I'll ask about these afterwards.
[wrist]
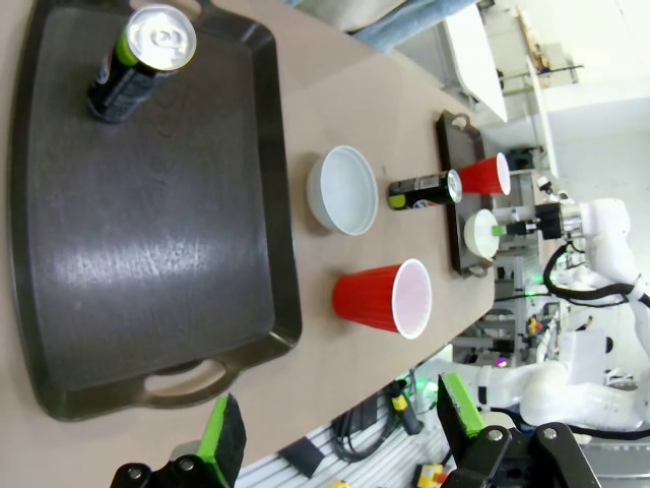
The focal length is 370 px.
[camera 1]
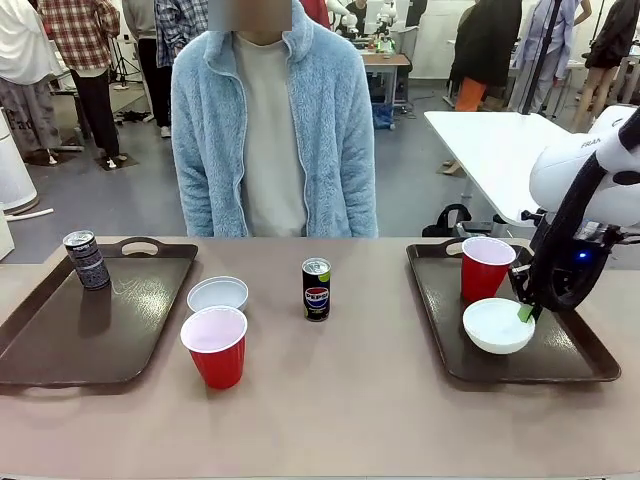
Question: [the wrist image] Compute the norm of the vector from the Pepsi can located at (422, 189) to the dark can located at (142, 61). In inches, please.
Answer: 17.5 in.

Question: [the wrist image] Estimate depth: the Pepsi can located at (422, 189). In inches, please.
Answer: 21.4 in.

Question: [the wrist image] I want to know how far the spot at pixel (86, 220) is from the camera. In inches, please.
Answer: 10.5 in.

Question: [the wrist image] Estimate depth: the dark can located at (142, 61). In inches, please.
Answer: 7.6 in.

